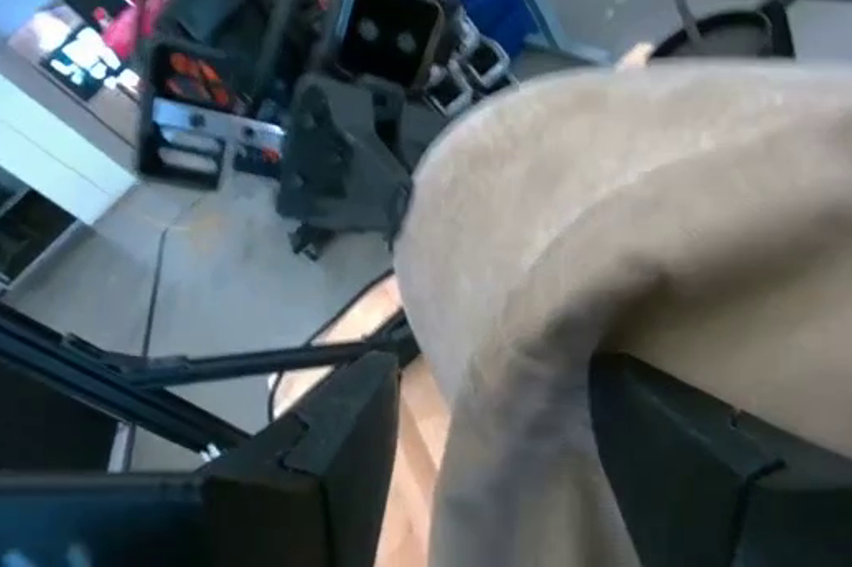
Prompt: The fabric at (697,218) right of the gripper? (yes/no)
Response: yes

